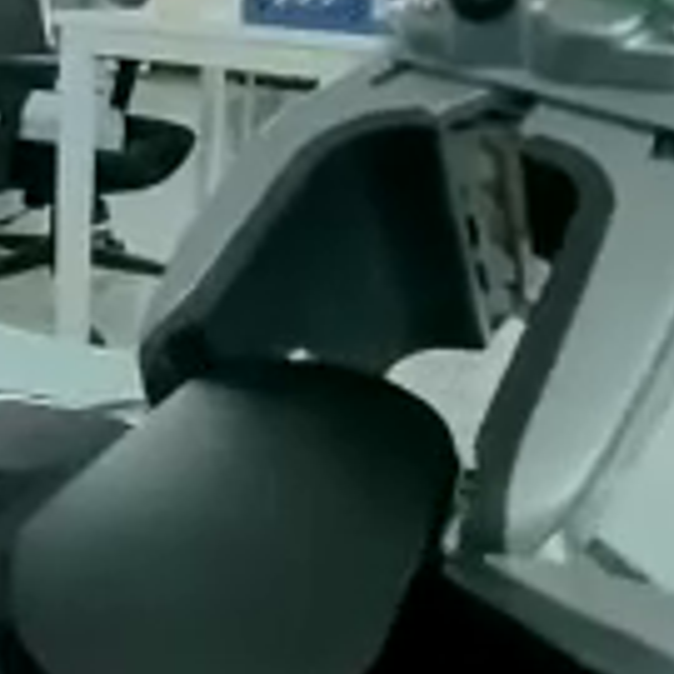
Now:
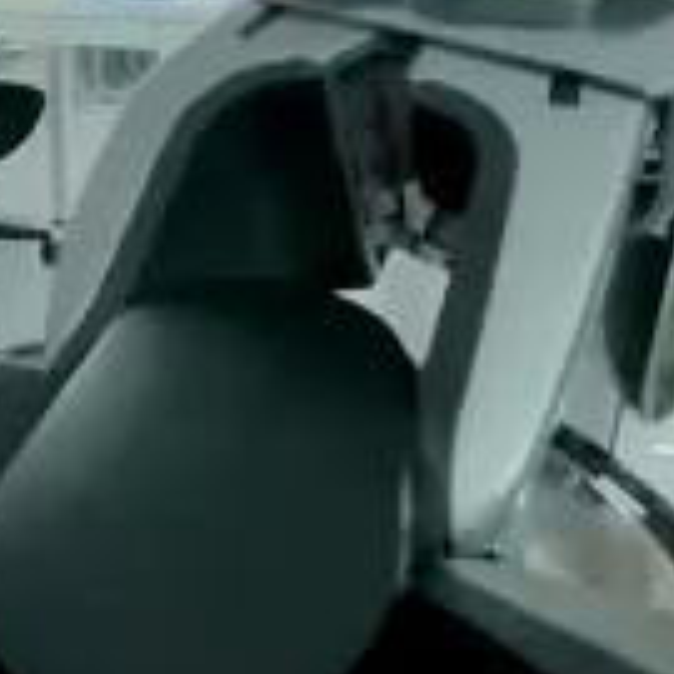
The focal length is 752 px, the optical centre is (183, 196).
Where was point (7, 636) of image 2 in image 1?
on the gripper
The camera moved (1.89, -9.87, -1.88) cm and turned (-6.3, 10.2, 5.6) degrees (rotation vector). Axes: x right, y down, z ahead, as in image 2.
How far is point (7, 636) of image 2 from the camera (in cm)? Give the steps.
Match in image 1: it moves with the camera, so can't triangulate
Depth ≈ 7.5 cm
